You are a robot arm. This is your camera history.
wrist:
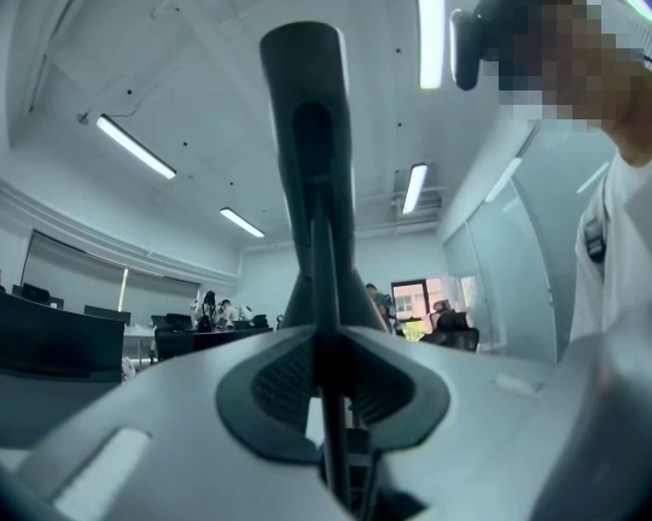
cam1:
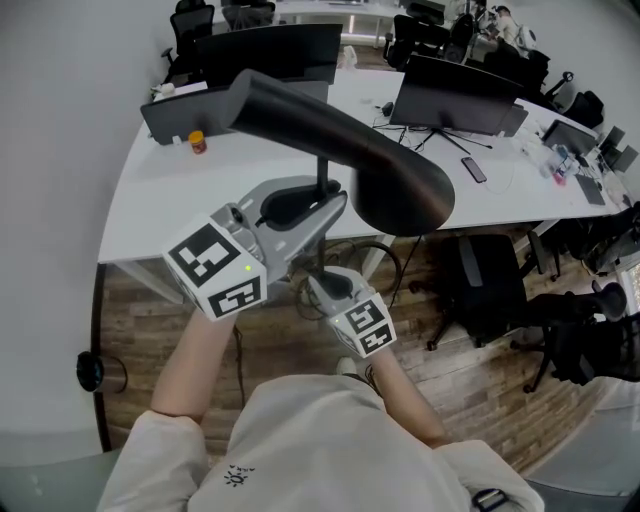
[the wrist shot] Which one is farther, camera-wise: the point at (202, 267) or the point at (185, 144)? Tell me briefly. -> The point at (202, 267), I'd say.
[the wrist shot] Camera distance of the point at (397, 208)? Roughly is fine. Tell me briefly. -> Approximately 3.7 metres.
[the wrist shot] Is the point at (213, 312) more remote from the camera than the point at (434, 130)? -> yes
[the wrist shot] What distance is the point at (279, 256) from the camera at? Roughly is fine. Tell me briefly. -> It's roughly 4.7 metres from the lens.
